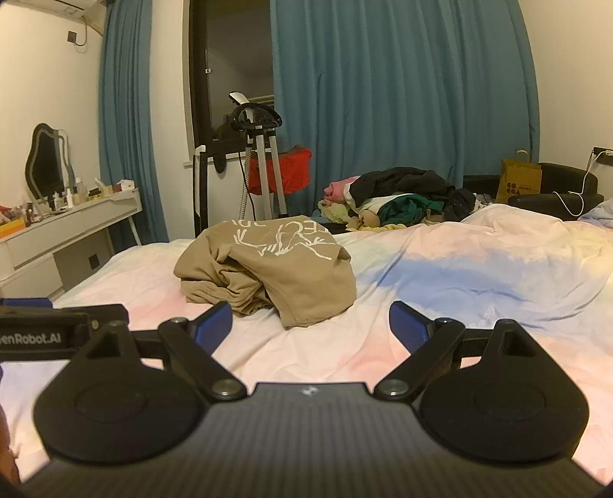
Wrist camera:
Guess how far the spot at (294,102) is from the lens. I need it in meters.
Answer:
1.571
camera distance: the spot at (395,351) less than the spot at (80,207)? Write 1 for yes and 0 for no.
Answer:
1
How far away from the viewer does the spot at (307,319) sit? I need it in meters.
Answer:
0.393
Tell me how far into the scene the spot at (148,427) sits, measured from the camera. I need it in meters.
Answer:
0.040
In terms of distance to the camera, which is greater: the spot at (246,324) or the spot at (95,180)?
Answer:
spot at (95,180)
